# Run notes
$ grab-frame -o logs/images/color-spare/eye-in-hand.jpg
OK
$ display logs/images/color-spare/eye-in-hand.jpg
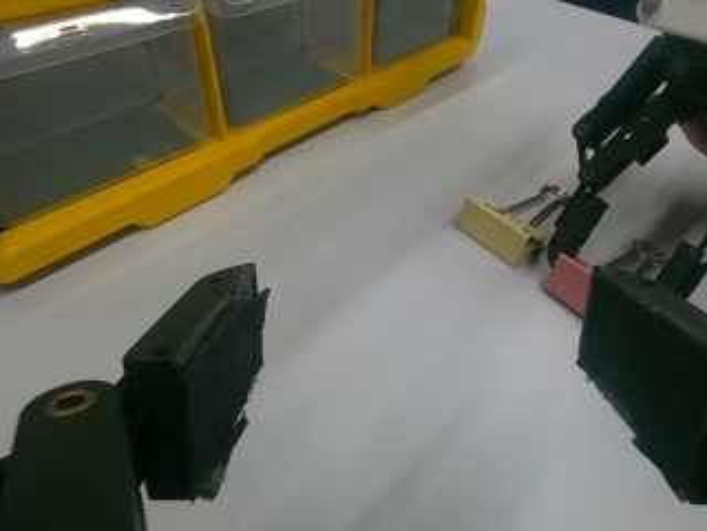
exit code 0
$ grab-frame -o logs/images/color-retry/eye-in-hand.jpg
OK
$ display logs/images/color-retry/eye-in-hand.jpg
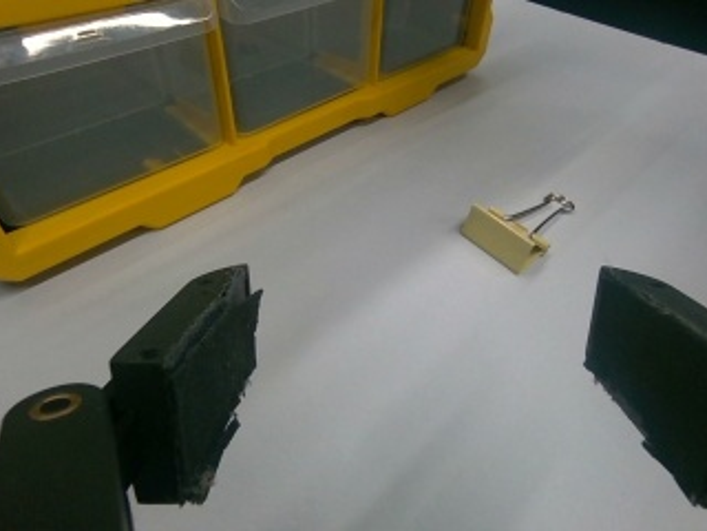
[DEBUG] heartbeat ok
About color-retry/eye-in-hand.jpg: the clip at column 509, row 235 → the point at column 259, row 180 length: 15.6 cm.
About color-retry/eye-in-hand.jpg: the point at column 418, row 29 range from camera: 35.8 cm.
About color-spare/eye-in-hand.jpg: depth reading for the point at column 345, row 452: 18.5 cm.
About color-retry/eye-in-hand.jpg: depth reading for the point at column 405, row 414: 19.9 cm.
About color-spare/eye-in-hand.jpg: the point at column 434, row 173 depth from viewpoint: 31.0 cm.
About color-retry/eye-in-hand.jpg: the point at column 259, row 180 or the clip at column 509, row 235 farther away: The point at column 259, row 180.
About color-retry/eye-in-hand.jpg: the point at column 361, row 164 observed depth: 32.2 cm.
